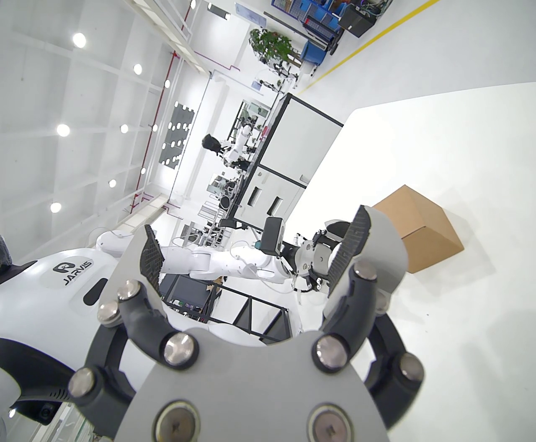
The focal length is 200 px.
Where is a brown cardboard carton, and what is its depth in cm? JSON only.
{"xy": [430, 240], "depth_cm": 24.8}
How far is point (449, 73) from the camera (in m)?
1.186
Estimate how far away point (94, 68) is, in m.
3.255
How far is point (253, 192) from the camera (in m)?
1.132
